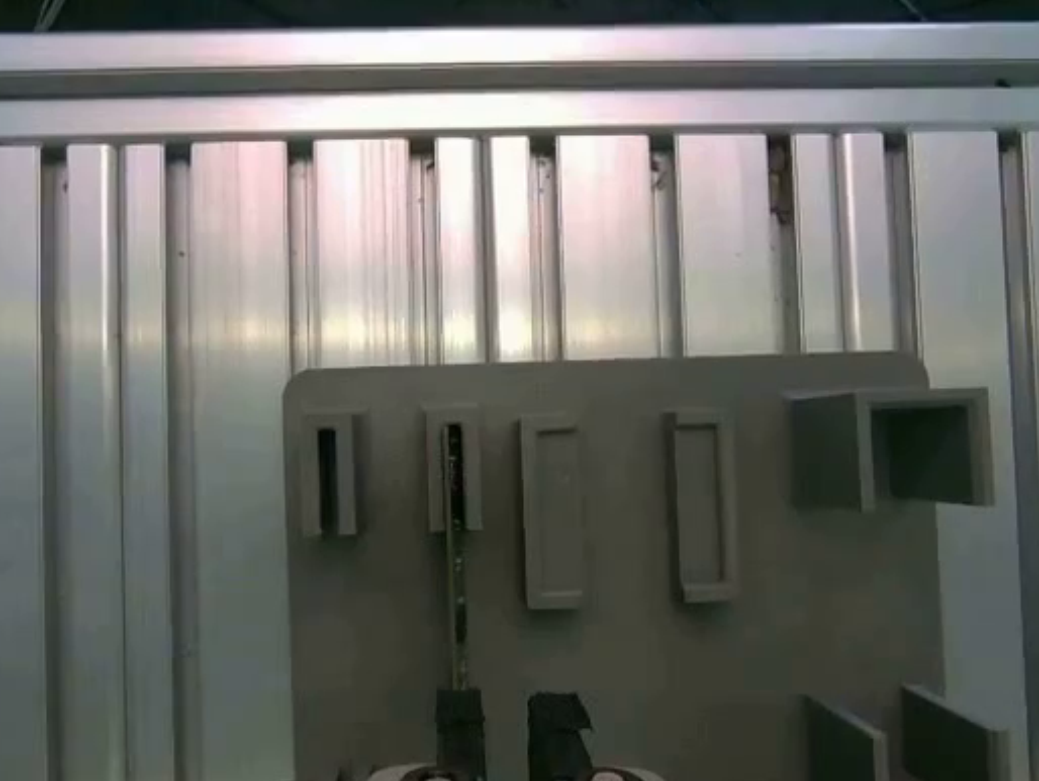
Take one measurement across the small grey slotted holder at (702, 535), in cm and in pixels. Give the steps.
Physical size ≈ 20.5 cm
Opposite edges: (293, 630), (938, 606)
Apparent size = sqrt((938 - 293)^2 + (630 - 606)^2) = 645 px
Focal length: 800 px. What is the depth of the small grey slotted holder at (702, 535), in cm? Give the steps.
Distance = focal length * physical size / apparent size = 800 * 20.5 / 645 = 25.4 cm
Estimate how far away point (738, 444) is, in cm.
25.3
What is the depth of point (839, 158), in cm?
26.7
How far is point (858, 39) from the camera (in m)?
0.265
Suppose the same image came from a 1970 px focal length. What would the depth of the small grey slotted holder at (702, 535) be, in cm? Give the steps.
Distance = focal length * physical size / apparent size = 1970 * 20.5 / 645 = 62.6 cm
